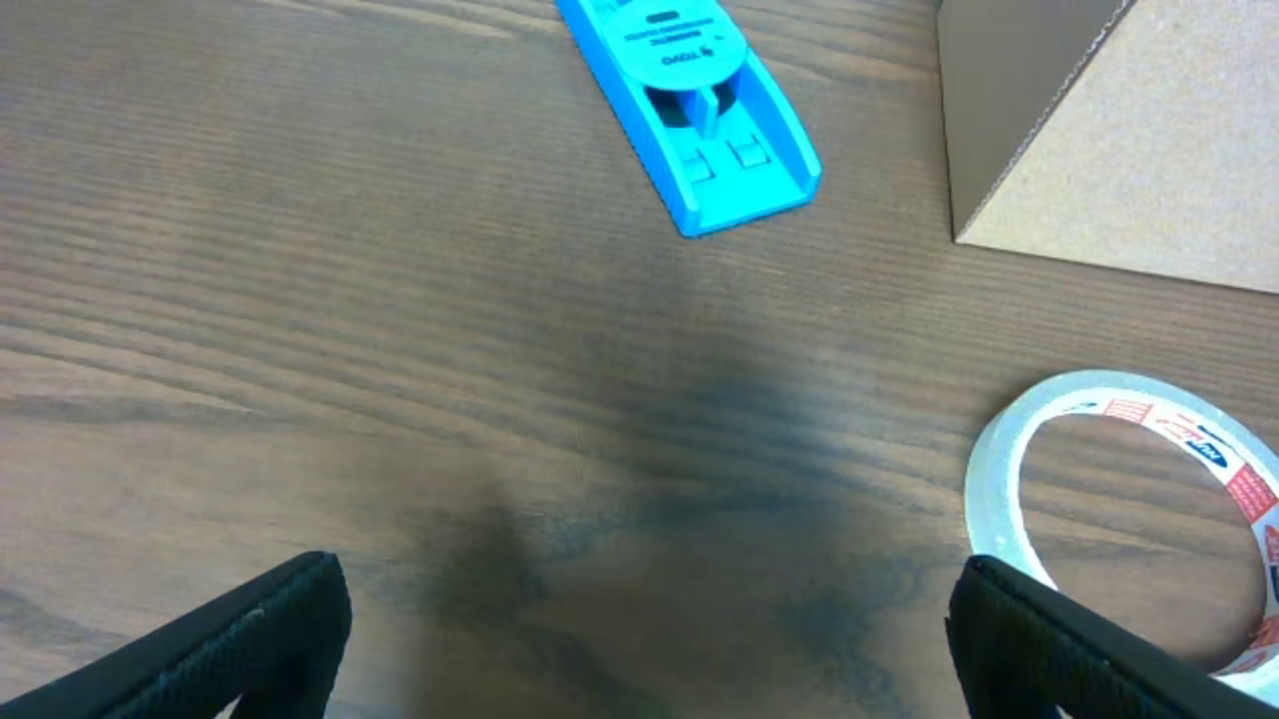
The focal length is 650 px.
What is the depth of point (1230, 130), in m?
0.170
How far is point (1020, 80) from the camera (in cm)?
19.9
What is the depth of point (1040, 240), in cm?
22.1
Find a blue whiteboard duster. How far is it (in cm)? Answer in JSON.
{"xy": [712, 128], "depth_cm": 23.5}
